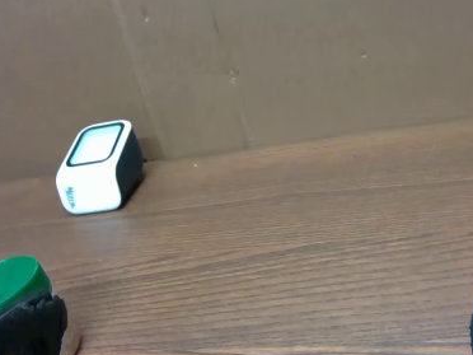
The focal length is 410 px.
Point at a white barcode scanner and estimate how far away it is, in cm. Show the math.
Pixel: (99, 174)
Edges: (57, 174), (142, 160)
Apparent span = √((142 − 57)² + (174 − 160)²) = 86 px
Physical span ≈ 11.8 cm
Depth = focal length × physical span ÷ apparent span = 410 × 11.8 ÷ 86 = 56.3 cm
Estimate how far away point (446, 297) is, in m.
0.316
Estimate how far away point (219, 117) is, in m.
0.647
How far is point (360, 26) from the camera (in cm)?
55.6
